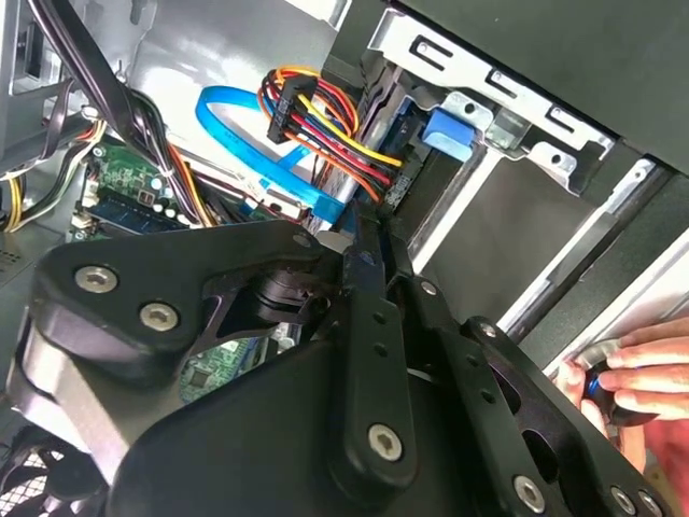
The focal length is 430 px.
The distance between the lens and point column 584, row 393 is 14.8 in.
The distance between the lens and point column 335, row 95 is 7.4 in.
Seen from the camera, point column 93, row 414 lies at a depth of 2.5 in.
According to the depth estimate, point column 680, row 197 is 5.3 in from the camera.
